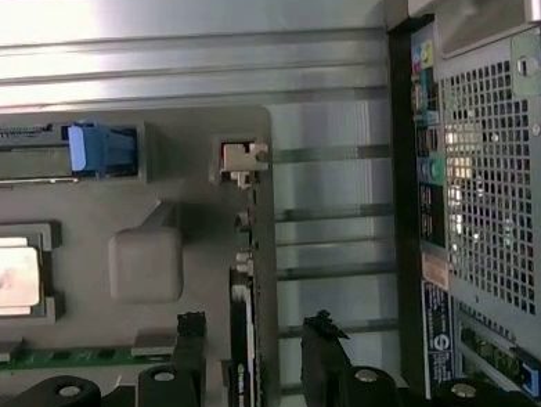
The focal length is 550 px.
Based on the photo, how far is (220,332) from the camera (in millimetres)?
369

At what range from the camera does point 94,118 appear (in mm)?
347

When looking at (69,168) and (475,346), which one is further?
(475,346)

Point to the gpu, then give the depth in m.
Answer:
(244, 362), 0.294 m

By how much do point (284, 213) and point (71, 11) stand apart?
0.196 meters

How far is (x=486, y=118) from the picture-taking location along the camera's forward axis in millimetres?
267

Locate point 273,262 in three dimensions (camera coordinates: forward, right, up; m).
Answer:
(0.370, 0.001, -0.039)

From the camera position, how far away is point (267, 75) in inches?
14.21

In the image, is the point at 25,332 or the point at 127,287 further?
the point at 25,332

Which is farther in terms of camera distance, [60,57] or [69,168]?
[60,57]

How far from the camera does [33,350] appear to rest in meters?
0.350

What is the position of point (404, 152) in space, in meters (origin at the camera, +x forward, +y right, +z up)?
(0.357, 0.086, 0.033)

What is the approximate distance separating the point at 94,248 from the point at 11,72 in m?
0.129

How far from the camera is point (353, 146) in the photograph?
37.1 cm

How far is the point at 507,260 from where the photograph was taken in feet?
0.854

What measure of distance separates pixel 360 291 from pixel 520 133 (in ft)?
0.566

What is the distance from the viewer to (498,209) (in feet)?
0.866

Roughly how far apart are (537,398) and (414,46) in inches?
8.21

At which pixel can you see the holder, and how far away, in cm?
(151, 255), 21.8 cm
